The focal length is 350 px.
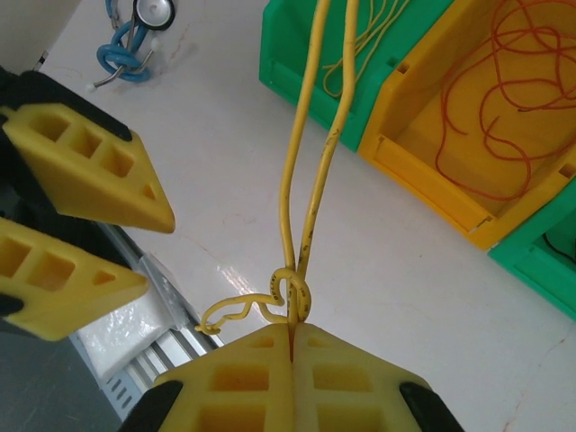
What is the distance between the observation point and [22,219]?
356 mm

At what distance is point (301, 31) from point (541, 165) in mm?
223

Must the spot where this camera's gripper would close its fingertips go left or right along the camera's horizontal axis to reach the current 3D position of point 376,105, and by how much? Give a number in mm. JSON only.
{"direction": "right", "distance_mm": 62}

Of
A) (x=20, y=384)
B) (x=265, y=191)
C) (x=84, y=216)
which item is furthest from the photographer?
(x=20, y=384)

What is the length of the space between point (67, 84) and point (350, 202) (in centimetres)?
42.0

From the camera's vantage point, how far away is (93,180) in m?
0.123

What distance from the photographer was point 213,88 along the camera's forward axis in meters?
0.384

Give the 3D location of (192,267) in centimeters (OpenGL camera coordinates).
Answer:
(-9.7, -5.3, -36.5)

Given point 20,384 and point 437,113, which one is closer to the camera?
point 437,113

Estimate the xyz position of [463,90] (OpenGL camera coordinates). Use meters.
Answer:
(0.146, 0.103, -0.288)

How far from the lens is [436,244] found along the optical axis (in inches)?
11.25

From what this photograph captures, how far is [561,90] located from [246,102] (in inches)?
10.60

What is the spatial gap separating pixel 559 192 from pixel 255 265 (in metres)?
0.240

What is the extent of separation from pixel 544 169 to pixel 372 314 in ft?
0.544

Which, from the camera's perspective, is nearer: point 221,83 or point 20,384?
point 221,83

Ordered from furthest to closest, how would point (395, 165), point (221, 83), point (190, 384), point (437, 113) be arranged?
point (221, 83), point (437, 113), point (395, 165), point (190, 384)

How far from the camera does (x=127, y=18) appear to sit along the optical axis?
1.461ft

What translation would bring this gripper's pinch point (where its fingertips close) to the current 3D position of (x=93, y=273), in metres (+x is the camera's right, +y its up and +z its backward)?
(-0.063, 0.015, -0.018)

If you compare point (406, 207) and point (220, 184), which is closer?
point (406, 207)

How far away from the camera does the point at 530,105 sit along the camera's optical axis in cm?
27.0

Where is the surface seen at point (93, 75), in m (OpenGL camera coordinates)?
(-0.251, 0.183, -0.455)

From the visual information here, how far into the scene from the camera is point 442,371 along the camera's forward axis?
273 mm

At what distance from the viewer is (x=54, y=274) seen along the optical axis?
0.360ft

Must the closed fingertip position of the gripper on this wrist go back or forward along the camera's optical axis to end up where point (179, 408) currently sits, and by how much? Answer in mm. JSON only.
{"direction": "back", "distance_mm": 38}

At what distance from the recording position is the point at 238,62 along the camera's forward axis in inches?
14.82

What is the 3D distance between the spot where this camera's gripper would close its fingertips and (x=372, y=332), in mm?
222

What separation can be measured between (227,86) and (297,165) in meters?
0.123
